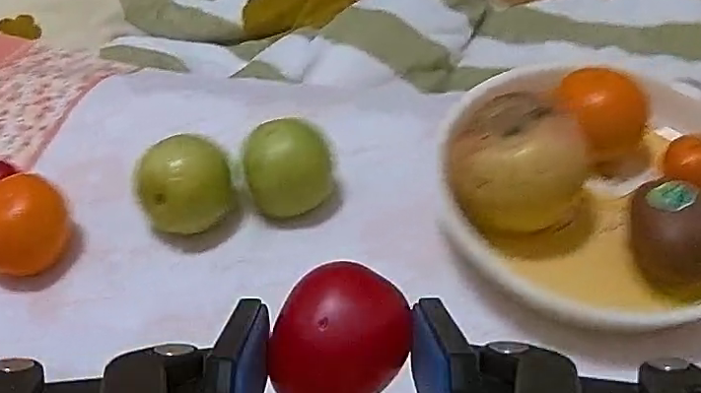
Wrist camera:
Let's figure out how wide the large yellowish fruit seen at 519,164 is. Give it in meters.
0.070 meters.
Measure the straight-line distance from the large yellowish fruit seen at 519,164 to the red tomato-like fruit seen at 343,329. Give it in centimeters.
22.9 centimeters.
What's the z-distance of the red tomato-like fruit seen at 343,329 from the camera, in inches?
5.3 inches.
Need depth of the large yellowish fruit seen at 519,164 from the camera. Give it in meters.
0.345 meters.
